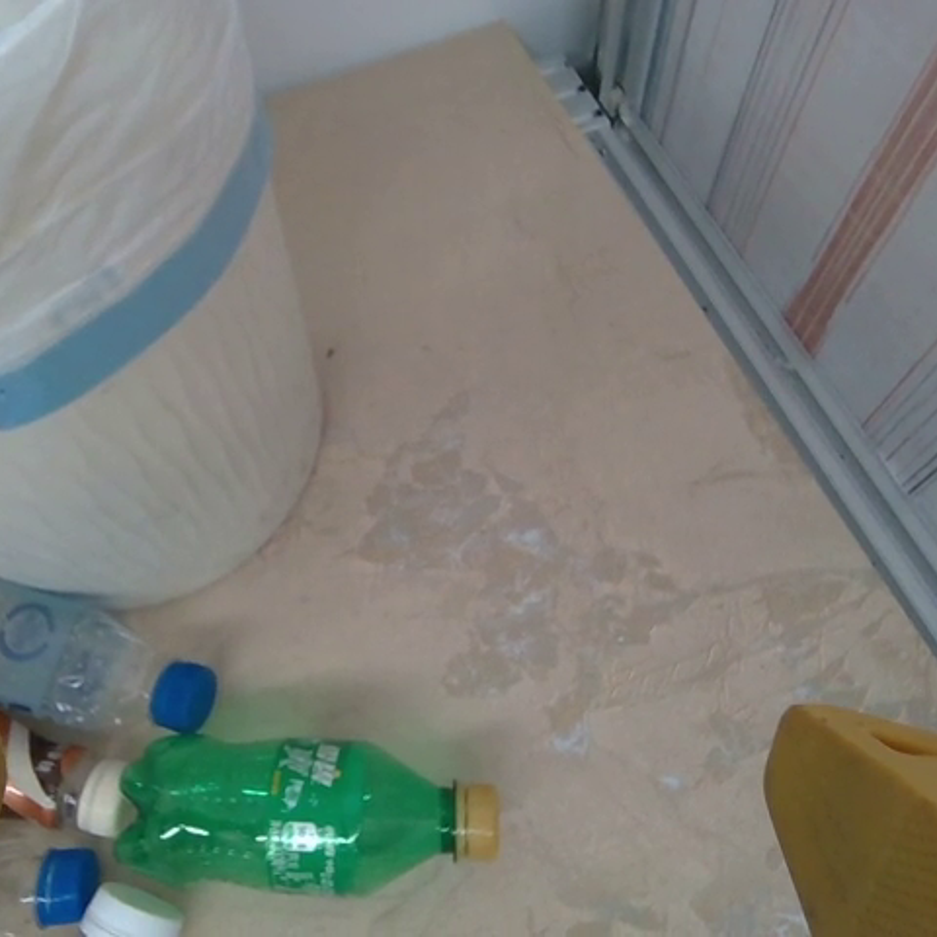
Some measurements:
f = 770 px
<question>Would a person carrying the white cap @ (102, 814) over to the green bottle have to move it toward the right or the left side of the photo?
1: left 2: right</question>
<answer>2</answer>
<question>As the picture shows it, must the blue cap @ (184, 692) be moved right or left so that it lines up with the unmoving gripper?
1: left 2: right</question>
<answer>2</answer>
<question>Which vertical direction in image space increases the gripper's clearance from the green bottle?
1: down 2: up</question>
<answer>2</answer>
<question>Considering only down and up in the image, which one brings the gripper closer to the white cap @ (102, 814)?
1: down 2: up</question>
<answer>1</answer>
